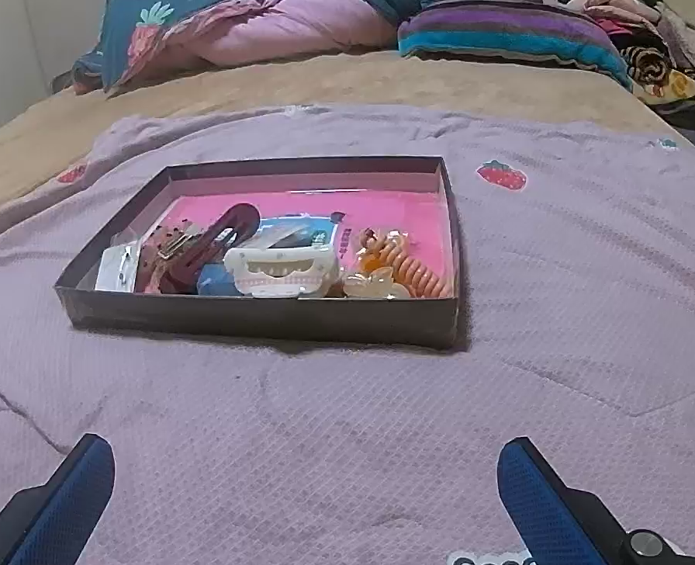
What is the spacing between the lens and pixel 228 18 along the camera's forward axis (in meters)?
1.193

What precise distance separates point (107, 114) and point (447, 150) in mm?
895

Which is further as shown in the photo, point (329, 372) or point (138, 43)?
point (138, 43)

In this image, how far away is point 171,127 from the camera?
0.682m

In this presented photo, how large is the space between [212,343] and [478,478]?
0.194m

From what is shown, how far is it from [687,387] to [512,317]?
0.135 m

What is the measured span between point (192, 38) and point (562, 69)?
1018 millimetres

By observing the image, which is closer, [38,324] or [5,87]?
[38,324]

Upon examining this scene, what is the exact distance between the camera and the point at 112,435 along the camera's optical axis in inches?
9.76

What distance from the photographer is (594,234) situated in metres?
0.390

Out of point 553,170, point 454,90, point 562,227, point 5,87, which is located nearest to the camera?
point 562,227

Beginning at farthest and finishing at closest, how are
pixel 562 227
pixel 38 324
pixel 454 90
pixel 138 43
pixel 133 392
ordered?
pixel 138 43 → pixel 454 90 → pixel 562 227 → pixel 38 324 → pixel 133 392

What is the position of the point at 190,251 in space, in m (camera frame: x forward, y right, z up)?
(0.372, -0.127, 0.026)

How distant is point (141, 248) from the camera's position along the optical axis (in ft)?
1.256

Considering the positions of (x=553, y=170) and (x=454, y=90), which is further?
(x=454, y=90)

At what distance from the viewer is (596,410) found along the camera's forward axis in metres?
0.242

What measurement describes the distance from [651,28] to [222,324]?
1.718 meters

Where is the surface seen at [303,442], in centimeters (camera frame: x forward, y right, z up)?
(24.3, -2.3, -8.5)

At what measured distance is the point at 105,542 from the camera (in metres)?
0.191

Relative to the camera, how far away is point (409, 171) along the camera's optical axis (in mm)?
473

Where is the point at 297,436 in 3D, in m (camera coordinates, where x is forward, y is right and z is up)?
(0.247, -0.026, -0.083)

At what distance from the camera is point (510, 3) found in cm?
108.9

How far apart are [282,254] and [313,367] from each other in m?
0.074
